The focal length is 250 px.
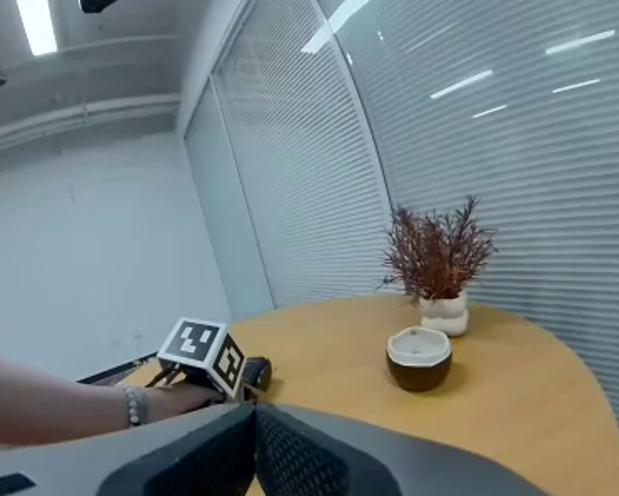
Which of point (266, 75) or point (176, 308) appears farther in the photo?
point (176, 308)

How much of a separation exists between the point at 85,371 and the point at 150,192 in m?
2.085

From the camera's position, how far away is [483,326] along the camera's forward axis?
0.473m

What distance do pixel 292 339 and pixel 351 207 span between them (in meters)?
0.617

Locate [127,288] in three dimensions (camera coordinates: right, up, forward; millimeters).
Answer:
(-1845, -374, 2133)

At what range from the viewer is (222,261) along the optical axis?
2.386 m

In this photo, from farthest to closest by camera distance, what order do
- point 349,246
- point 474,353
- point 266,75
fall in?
point 266,75
point 349,246
point 474,353

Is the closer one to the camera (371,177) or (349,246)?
(371,177)

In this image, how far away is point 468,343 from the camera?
0.428 metres

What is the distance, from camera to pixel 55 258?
5.788ft

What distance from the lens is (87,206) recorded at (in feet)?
6.468

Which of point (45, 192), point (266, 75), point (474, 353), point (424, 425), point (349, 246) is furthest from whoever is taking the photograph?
point (45, 192)

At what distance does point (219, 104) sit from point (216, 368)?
1.896m

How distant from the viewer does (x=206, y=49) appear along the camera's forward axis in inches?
61.01

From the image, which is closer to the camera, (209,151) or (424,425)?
(424,425)

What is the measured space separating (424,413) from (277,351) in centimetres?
36.5

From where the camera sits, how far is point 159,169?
93.47 inches

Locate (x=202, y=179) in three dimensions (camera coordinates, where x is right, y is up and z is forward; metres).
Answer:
(-0.997, 0.680, 2.261)

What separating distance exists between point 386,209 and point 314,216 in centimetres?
39.8

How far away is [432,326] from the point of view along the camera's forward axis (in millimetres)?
475

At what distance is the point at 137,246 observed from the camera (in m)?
2.213

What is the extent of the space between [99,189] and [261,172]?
1934mm

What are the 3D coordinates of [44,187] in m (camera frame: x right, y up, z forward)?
(-2.652, 0.741, 1.728)
